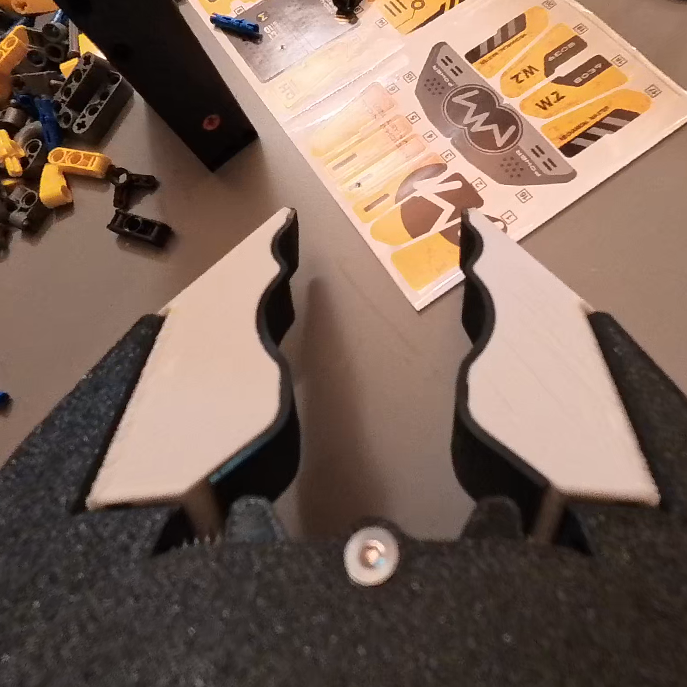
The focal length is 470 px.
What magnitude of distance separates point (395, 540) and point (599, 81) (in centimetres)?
17.9

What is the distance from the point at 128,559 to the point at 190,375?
0.029 m

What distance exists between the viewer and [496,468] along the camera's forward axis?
0.239 feet

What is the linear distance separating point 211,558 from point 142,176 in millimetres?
167

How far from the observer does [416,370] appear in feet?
0.503

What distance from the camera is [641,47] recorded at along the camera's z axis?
0.154m

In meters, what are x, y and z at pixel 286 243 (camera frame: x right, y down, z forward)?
(-0.014, -0.026, 0.115)

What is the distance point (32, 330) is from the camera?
7.25 inches

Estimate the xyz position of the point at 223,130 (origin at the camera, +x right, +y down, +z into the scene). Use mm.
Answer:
(-44, -80, 167)

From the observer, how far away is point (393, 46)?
176mm

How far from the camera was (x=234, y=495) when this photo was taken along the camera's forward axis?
0.235 feet

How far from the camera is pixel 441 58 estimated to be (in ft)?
0.560

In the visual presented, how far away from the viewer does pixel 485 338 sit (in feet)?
0.305

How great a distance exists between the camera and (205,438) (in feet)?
0.246

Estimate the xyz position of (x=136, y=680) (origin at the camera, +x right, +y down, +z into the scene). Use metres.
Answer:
(-0.018, 0.030, 0.052)
